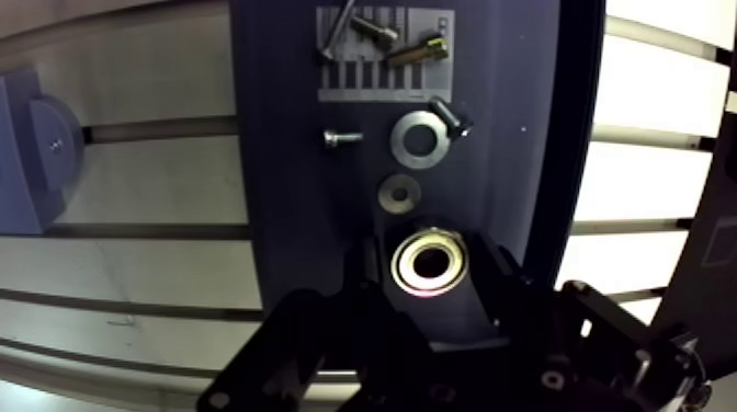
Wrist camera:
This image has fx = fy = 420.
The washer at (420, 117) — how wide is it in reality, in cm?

Somewhere near 2.3 cm.

